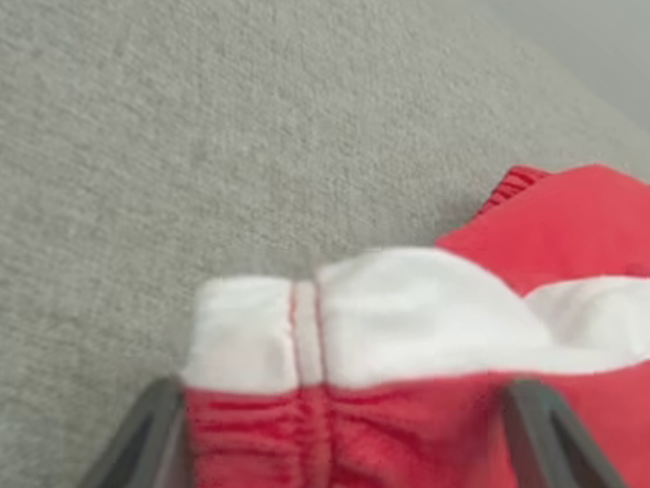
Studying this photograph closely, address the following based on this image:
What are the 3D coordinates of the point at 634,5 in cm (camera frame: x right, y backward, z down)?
(26.4, -70.3, -20.1)

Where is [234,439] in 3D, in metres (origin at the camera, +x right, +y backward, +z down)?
(-0.011, -0.099, 0.024)

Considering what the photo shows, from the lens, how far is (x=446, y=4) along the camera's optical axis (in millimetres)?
332

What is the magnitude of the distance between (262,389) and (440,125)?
0.166 m

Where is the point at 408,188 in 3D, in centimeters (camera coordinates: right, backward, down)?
(2.2, -21.5, -1.4)

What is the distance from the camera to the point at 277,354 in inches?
3.83

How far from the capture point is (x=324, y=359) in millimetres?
98

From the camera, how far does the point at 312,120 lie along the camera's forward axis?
205 mm

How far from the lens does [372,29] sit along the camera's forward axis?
262mm

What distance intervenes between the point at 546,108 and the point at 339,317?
24.9 cm

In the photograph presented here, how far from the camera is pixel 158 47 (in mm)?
185

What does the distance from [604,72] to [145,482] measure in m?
0.739

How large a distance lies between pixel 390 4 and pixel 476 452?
20.8cm

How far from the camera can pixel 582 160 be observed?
0.313 metres

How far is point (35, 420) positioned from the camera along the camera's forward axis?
0.118m

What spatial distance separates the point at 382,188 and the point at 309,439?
0.116 metres

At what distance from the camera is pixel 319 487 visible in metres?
0.102
